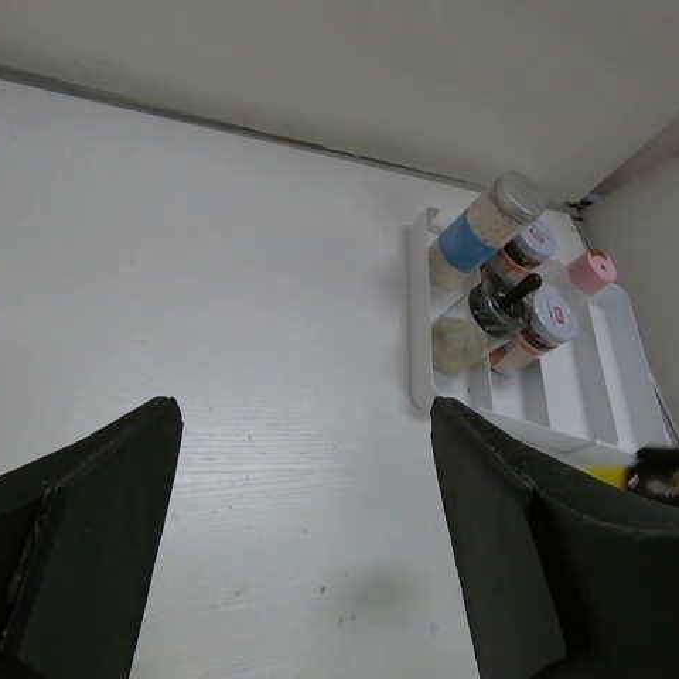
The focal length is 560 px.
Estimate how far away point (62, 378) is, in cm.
42.0
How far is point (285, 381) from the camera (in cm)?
50.9
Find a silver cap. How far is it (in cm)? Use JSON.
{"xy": [515, 194], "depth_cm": 55.6}
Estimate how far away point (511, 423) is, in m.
0.582
